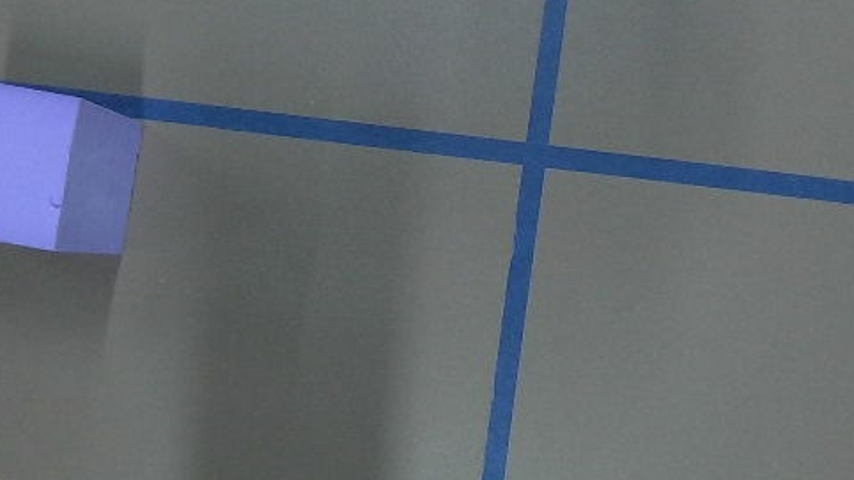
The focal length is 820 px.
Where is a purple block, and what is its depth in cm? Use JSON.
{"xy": [18, 165], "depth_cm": 31.5}
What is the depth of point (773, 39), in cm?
36.4
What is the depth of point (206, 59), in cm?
37.3
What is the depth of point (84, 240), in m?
0.336
